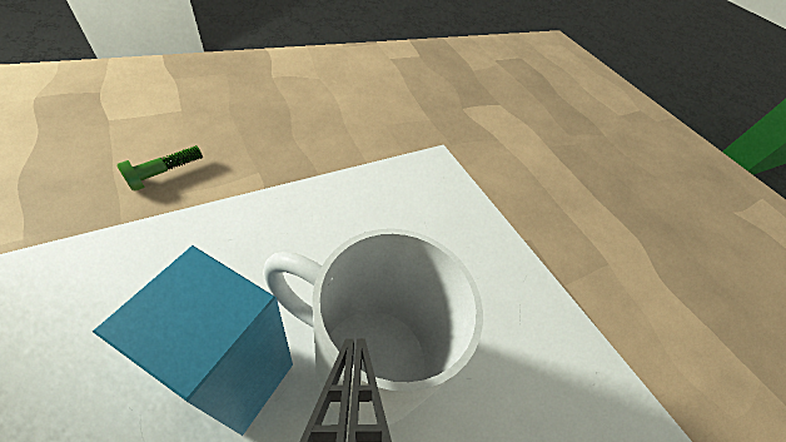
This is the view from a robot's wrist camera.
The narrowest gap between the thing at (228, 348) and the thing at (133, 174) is 13.9cm.
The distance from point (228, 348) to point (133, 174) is 20.5cm.
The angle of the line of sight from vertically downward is 39°.
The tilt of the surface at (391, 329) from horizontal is 0°.
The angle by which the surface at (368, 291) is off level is 90°.
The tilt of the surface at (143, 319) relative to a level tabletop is 0°.
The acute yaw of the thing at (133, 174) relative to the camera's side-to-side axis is 42°.
